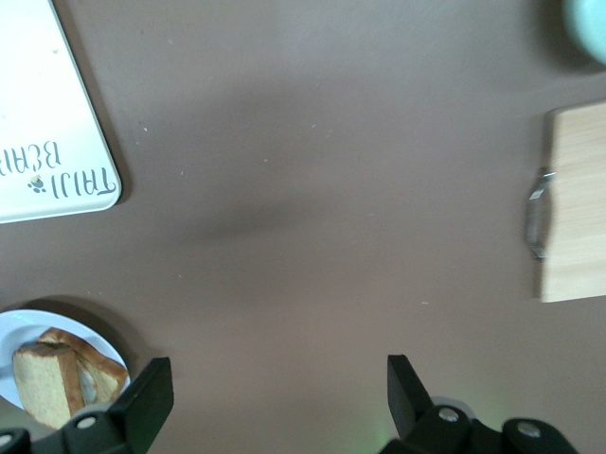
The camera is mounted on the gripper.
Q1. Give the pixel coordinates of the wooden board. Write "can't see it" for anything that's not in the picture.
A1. column 576, row 203

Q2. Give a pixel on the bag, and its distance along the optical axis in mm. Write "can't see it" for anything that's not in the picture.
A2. can't see it

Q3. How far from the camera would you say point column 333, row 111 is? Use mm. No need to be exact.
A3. Roughly 380 millimeters from the viewpoint.

